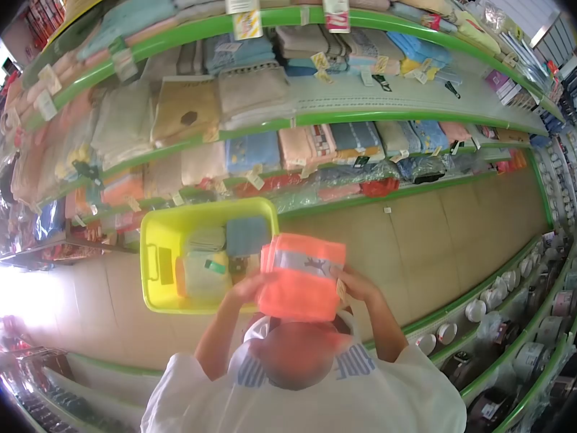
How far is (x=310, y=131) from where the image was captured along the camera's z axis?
0.755m

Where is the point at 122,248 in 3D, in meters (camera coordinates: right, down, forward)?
(-1.293, 0.259, 1.343)

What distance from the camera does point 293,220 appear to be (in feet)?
4.979

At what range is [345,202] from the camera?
4.835ft

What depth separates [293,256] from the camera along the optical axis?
0.496 m

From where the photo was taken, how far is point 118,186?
686 millimetres

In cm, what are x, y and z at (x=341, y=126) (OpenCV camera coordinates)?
(19.8, -33.4, 76.0)

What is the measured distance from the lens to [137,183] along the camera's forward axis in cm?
73.7

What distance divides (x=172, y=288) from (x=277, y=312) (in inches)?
25.94

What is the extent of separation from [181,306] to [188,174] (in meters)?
0.587

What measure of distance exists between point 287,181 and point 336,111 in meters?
0.521

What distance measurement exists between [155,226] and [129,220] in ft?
1.439

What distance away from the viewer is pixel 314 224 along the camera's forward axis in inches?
62.41

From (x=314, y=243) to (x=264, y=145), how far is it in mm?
419

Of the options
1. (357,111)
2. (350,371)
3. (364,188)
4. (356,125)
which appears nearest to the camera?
(350,371)

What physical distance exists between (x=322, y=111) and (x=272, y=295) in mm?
494

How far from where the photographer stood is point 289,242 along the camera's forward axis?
0.507 metres

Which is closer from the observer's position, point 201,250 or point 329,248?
point 329,248

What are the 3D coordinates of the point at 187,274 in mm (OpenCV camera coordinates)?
(-411, 237, 808)

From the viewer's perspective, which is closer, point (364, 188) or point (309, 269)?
point (309, 269)

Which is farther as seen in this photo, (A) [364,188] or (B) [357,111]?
(A) [364,188]

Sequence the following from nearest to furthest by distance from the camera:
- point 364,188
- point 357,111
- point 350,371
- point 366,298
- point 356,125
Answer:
1. point 350,371
2. point 366,298
3. point 357,111
4. point 356,125
5. point 364,188

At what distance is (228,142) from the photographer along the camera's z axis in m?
0.763
